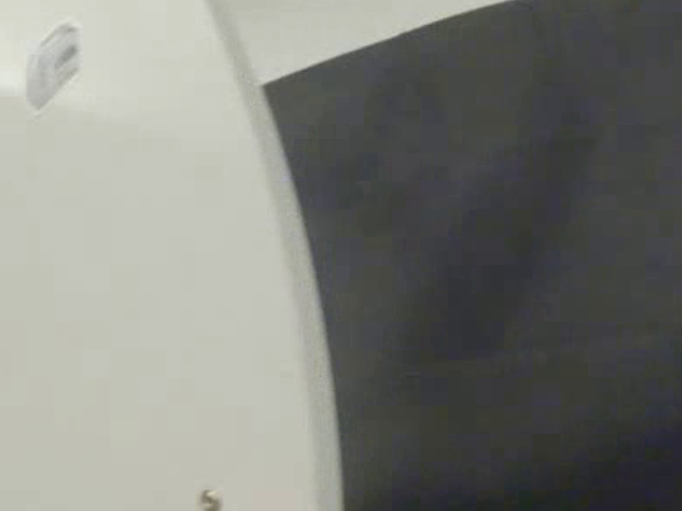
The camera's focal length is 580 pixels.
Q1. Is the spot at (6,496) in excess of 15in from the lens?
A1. no

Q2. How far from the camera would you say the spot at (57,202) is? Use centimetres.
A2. Roughly 21.1cm.

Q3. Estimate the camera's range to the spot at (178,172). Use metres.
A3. That's 0.182m.

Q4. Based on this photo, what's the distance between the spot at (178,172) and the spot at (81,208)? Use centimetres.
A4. ~5.1cm

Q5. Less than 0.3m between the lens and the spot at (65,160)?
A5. yes

